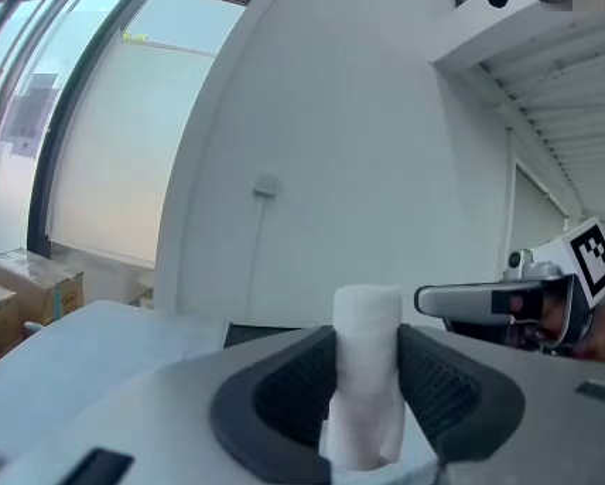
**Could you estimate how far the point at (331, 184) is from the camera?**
946 millimeters

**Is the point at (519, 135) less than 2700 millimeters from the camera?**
yes

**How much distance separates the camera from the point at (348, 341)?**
91 millimeters

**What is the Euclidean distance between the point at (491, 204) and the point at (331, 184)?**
1346 millimeters

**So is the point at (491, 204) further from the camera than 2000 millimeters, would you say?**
no

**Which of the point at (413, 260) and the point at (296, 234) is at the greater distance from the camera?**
the point at (413, 260)

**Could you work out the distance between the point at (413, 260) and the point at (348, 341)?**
1159 millimeters

